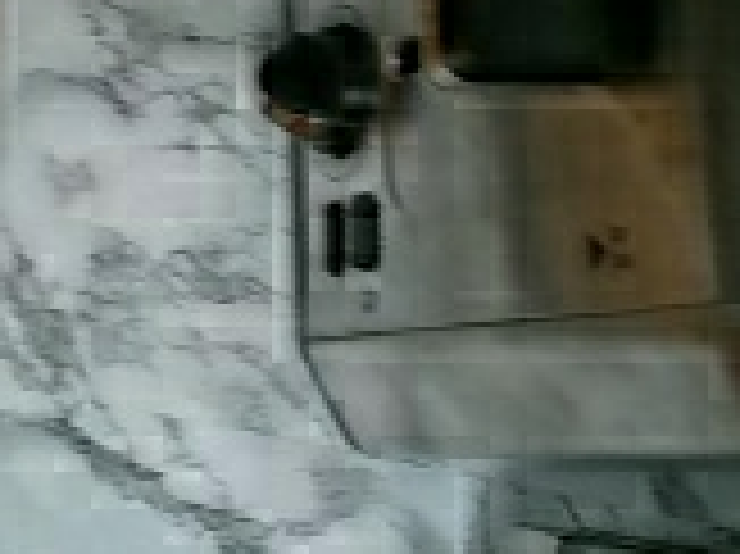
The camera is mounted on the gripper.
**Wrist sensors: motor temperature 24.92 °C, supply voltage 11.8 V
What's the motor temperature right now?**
24.92 °C

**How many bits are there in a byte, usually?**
Eight

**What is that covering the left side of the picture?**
A white marble-patterned surface

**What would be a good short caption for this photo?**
A grey object with dark fittings beside a marble-patterned surface.

**Estimate depth: the black knob at pixel (324, 70).**
28.3 cm

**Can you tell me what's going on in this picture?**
It's a blurry close view of a greyish, metallic-looking object with dark fittings, next to a white marble-patterned surface with grey veins.

